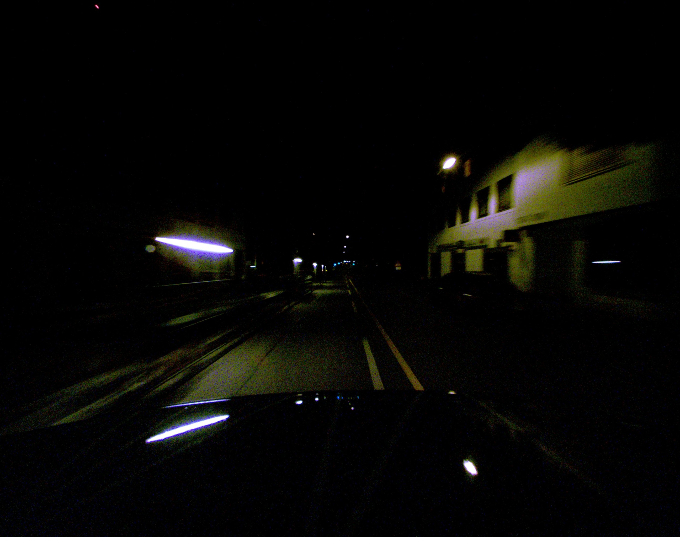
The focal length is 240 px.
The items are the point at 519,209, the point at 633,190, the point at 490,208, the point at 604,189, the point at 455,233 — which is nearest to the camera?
the point at 633,190

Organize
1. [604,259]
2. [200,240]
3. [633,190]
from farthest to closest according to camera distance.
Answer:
[200,240], [604,259], [633,190]

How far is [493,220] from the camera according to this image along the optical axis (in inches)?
504

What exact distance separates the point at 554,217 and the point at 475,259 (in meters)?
6.29

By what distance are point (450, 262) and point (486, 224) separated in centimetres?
492

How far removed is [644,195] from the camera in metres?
5.96

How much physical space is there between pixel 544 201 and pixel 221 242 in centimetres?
2461

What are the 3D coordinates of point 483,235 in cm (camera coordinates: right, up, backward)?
(815, 204, -1373)

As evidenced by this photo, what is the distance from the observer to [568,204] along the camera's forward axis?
7.99 meters

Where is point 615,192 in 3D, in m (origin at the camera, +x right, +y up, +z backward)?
(7.61, 2.19, -6.64)

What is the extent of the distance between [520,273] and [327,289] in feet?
40.9

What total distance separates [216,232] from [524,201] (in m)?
23.7

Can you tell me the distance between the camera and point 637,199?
6.13 metres

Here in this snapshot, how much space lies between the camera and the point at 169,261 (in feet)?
55.1

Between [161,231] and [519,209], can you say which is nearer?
[519,209]

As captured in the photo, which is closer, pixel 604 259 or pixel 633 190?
pixel 633 190

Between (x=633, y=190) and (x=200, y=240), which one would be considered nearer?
(x=633, y=190)

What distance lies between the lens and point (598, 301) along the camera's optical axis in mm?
7660

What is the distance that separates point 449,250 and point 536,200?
905 cm

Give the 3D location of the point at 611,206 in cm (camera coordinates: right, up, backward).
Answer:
(761, 181, -671)

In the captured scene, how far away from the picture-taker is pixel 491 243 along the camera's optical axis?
13009 mm

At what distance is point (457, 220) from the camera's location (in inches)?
661

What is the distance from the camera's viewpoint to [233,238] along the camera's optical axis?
1046 inches
